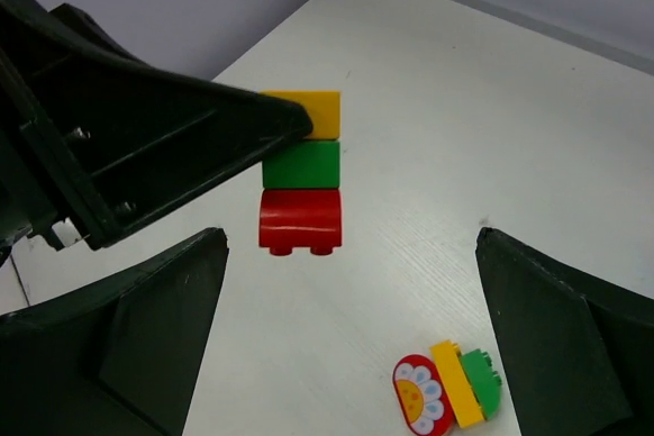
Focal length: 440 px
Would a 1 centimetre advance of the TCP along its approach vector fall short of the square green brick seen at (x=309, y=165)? yes
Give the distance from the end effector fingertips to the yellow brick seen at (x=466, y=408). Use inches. Close to 10.2 inches.
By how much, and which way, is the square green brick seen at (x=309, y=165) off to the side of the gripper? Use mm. My estimate is 16 millimetres left.
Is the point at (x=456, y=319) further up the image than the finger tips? No.
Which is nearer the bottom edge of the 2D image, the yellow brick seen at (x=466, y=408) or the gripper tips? The yellow brick seen at (x=466, y=408) is closer to the bottom edge than the gripper tips.
